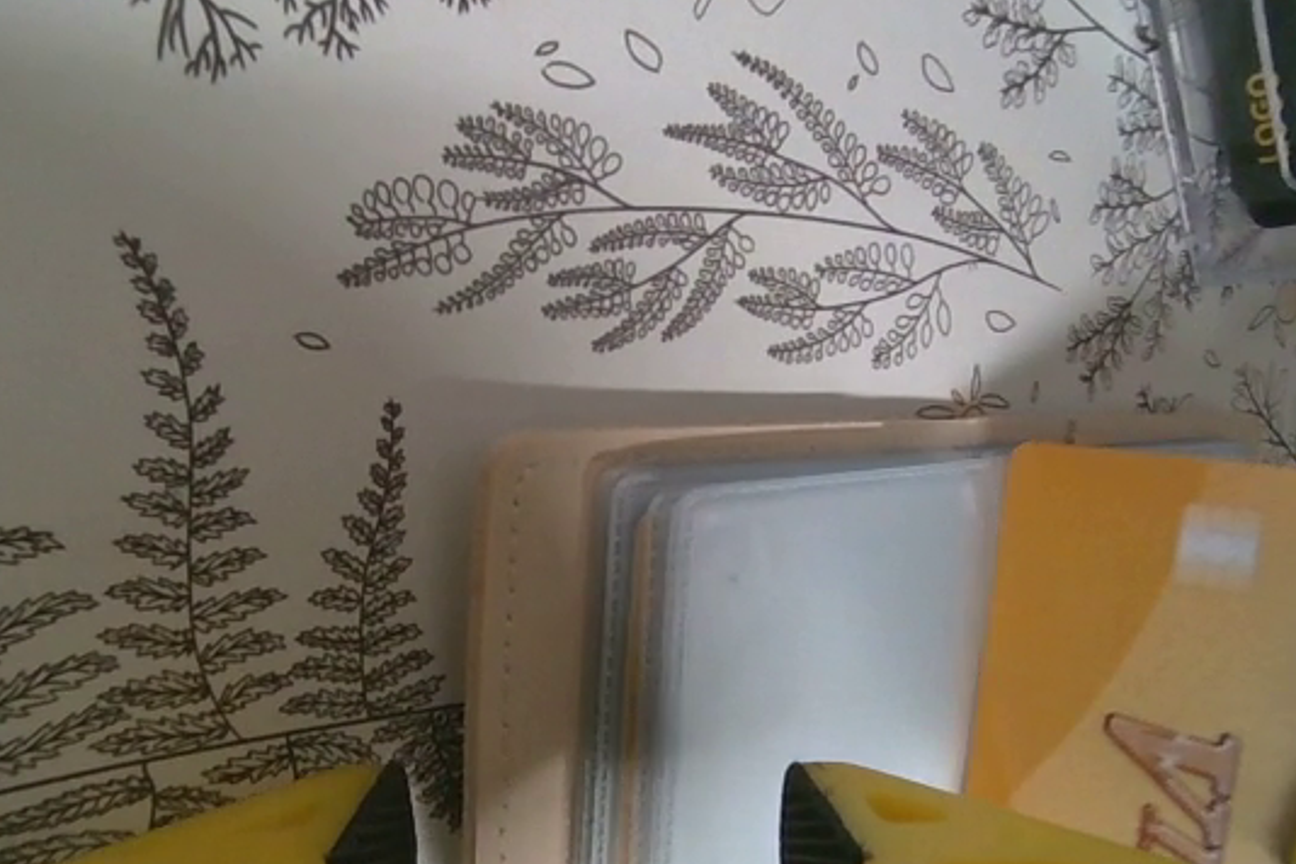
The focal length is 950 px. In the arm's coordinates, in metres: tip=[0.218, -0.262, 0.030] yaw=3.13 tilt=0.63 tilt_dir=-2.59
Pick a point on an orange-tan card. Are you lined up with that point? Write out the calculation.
Orange-tan card: pixel (1161, 712)
Where the gripper would land if lowered vertically: (533, 757)
Error right in the picture ≈ 0.079 m
Error up in the picture ≈ -0.004 m
Picture right, in the arm's axes = (cos(yaw), sin(yaw)) = (cos(3.13), sin(3.13)) = (-1.000, 0.012)
Picture up, in the arm's axes = (-sin(yaw), cos(yaw)) = (-0.012, -1.000)
Move = error right × picture right + error up × picture up = 0.079 × (-1.000, 0.012) + (-0.004) × (-0.012, -1.000) = (-0.079, 0.005) m
Target = tip + move = (0.218, -0.262) + (-0.079, 0.005) = (0.139, -0.257) m
Length of the move = √((-0.079)² + 0.005²) = 0.079 m
Lined up (within 0.02 m)? 0.079 ≥ 0.02, so no
